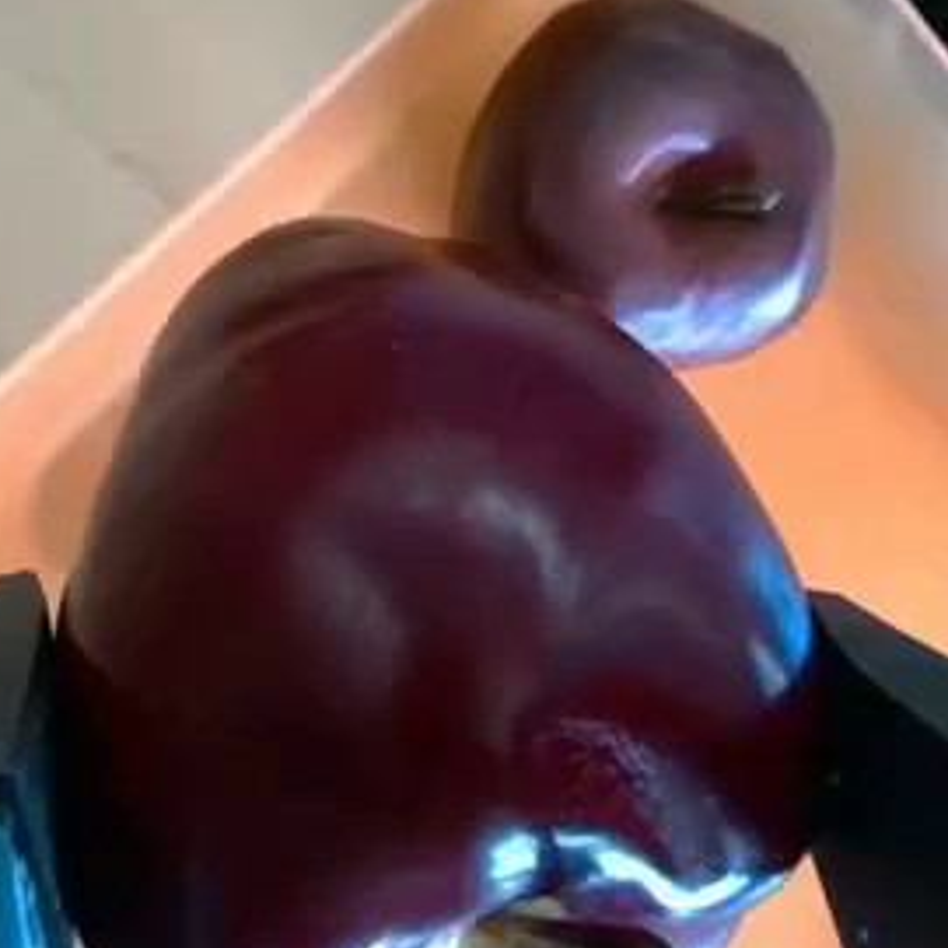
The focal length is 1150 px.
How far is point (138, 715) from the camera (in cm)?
8.3
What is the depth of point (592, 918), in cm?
8.5
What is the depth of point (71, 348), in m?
0.235
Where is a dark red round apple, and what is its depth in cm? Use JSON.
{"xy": [435, 739], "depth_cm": 7.7}
